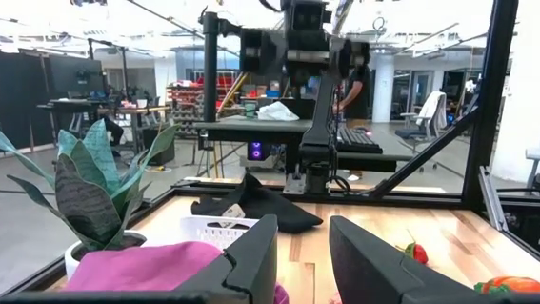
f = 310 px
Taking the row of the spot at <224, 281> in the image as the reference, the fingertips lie above it.
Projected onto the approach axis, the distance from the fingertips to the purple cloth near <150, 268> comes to 17.7 cm.
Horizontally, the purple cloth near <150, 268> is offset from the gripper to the left.
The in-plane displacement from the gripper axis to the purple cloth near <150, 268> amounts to 14.5 cm left and 15.0 cm down.
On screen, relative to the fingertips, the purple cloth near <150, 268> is lower.
